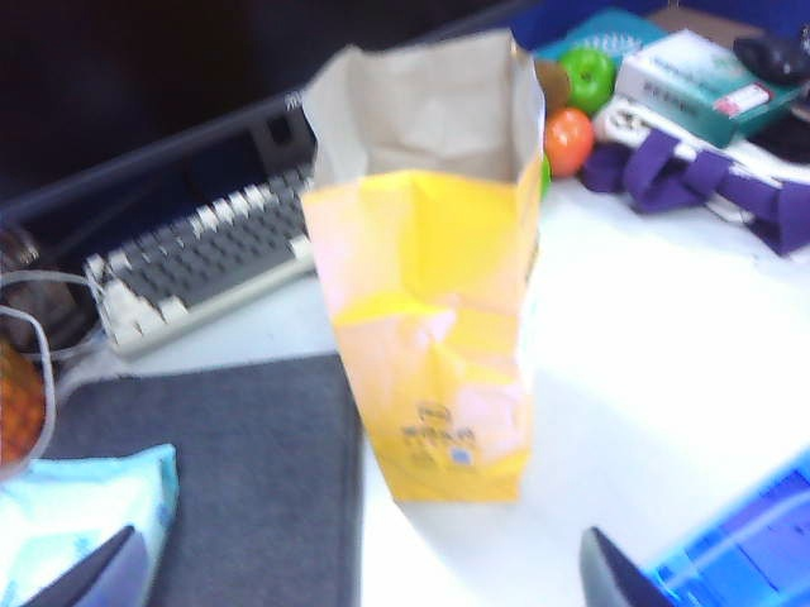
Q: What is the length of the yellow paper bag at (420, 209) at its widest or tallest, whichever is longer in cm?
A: 30.3 cm
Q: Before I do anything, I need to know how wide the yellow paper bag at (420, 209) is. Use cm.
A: 9.7 cm
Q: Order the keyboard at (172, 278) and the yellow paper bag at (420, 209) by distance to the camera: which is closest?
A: The yellow paper bag
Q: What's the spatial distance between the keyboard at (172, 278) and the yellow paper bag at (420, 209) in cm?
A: 43.8 cm
